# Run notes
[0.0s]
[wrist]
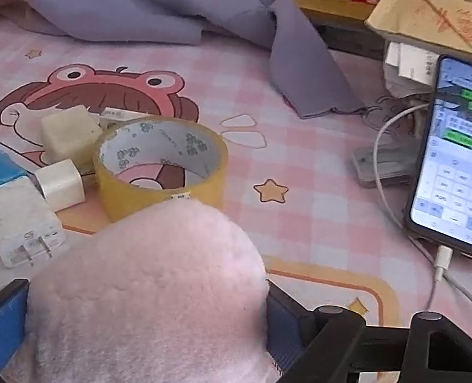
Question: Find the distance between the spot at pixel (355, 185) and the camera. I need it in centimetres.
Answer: 35.9 centimeters.

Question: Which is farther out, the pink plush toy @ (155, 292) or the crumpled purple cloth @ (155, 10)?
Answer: The crumpled purple cloth.

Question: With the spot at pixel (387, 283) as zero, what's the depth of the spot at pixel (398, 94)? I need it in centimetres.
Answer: 10.0 centimeters.

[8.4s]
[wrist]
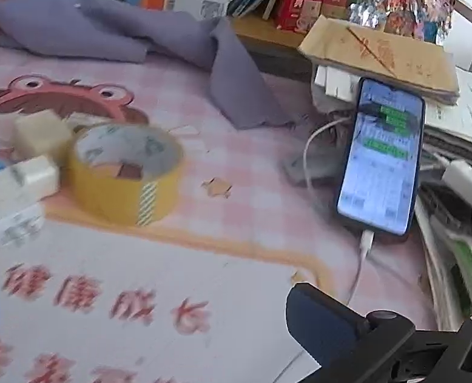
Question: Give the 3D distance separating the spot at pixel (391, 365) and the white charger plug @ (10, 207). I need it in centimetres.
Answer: 27.8 centimeters.

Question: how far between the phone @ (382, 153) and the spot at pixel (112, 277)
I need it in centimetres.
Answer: 26.9 centimeters.

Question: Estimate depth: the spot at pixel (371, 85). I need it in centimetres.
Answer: 44.5 centimeters.

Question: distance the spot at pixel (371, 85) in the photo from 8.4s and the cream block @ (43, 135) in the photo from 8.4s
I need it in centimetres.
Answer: 32.2 centimeters.

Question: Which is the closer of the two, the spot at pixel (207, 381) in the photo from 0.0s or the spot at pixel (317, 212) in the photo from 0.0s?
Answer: The spot at pixel (207, 381) in the photo from 0.0s.

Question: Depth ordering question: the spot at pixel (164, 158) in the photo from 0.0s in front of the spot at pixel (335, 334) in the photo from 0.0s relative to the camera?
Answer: No.

